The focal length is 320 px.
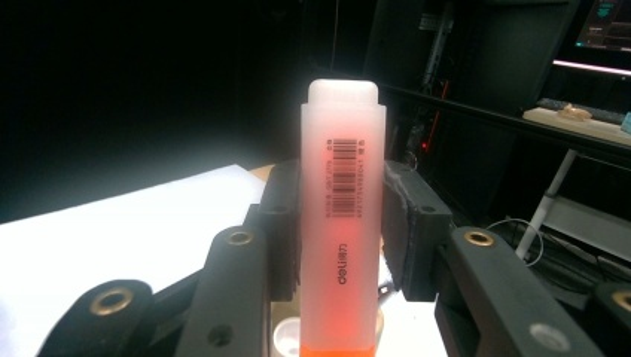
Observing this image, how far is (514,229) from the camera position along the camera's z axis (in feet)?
4.940

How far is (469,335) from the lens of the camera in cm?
6.5

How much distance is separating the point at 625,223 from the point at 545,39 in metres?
0.751

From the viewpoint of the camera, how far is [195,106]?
1.052 meters

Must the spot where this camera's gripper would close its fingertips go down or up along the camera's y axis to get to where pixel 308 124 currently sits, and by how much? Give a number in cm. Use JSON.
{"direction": "up", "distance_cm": 2.2}

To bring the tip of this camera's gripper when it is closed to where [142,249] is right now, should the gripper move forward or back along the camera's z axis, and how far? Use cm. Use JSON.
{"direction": "forward", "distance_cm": 25.0}

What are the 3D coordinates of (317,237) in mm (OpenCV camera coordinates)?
(1, 18, 97)

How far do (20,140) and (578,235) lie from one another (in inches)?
73.93

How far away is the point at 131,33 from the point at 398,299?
0.928 metres

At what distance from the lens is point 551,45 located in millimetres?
1182

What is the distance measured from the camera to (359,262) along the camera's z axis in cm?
9.7

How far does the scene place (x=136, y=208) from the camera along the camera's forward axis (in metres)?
0.430

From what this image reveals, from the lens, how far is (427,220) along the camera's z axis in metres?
0.075

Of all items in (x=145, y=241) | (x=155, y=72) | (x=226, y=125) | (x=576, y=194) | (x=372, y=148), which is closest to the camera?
(x=372, y=148)

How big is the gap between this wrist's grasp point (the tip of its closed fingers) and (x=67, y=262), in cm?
35.4

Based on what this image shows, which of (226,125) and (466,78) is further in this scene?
(466,78)

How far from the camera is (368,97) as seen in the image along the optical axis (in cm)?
9.5

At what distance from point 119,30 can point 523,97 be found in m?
1.433

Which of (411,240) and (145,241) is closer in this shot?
(411,240)

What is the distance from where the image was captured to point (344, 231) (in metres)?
0.096

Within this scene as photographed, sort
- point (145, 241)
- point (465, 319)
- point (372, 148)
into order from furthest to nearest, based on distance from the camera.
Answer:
point (145, 241) → point (372, 148) → point (465, 319)

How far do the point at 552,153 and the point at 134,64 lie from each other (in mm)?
1512

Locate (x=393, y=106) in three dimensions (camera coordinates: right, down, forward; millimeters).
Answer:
(369, -337, 1517)

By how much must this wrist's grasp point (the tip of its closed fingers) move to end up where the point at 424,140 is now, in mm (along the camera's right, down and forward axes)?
(632, -226, 1772)

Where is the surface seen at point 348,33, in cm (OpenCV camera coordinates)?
(12.9, -55.1, 122.6)

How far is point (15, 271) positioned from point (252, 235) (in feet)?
1.246
